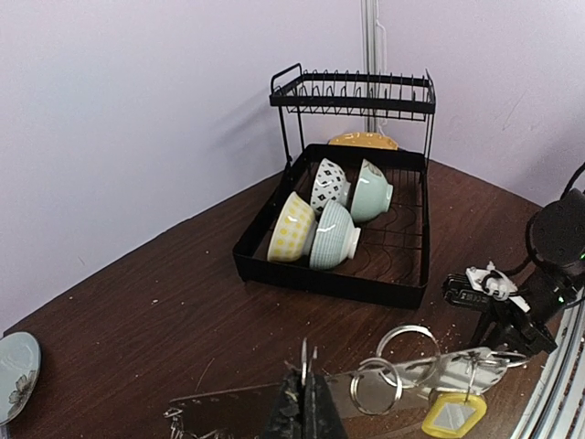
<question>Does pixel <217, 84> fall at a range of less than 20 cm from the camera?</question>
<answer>no</answer>
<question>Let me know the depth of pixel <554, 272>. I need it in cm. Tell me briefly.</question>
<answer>From the lens, pixel <554, 272> is about 23.9 cm away.</answer>
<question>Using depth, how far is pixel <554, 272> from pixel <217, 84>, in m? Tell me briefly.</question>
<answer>Going straight from pixel <554, 272> to pixel <217, 84> covers 0.641 m.</answer>
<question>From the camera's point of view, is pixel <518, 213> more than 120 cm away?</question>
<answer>no</answer>
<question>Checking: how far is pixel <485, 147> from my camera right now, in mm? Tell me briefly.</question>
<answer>The range from the camera to pixel <485, 147> is 681 mm.</answer>
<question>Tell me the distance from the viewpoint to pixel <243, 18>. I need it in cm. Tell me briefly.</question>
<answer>The z-distance from the camera to pixel <243, 18> is 53.3 cm.</answer>
